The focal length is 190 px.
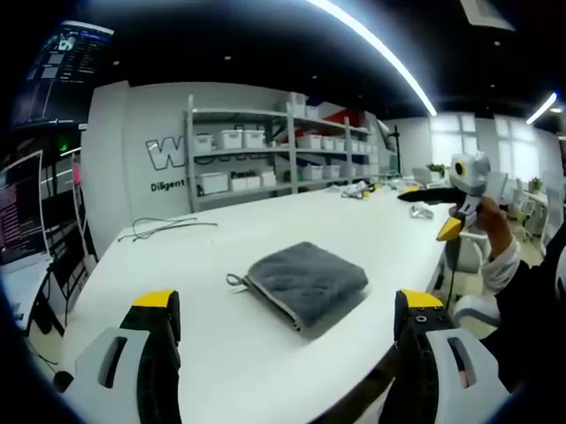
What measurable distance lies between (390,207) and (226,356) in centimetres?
104.8

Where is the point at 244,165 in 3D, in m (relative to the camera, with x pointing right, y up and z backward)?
(-0.696, 0.775, -3.056)

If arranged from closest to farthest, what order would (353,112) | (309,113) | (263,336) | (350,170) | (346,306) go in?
1. (263,336)
2. (346,306)
3. (309,113)
4. (350,170)
5. (353,112)

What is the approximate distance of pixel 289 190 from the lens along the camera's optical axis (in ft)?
11.609

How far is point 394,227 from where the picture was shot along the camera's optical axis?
64.4 centimetres

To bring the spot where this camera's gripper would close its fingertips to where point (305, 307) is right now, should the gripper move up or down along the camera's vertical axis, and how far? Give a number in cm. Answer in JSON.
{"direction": "down", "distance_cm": 8.5}

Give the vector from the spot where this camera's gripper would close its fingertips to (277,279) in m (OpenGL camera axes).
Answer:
(-0.012, -0.065, -0.181)

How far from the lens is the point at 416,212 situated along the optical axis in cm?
71.5

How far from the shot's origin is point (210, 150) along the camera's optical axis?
2.225 metres

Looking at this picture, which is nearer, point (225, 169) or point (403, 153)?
point (225, 169)

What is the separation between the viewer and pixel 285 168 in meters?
3.500

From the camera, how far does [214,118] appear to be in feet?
7.744

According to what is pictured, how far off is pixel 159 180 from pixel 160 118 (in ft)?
3.100

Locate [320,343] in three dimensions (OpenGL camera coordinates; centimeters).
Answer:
(5.0, -18.9, -22.0)

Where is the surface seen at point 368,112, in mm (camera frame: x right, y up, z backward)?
(2429, 2922, -4622)

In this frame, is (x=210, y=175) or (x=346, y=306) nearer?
(x=346, y=306)

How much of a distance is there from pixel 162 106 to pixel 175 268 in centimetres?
283.5

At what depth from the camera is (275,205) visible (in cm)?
118.7

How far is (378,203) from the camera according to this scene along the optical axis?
3.455 feet

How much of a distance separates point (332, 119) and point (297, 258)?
4.568m

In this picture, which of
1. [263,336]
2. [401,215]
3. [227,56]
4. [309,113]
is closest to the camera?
[263,336]

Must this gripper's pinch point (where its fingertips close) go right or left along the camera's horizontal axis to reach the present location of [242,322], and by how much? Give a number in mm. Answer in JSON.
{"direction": "left", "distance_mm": 69}

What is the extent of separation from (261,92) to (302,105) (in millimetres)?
851

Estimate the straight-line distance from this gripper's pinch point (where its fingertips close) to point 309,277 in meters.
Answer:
0.188

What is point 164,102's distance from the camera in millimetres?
2063

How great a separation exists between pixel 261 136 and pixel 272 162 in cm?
87.6

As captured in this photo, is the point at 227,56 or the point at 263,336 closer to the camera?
the point at 263,336
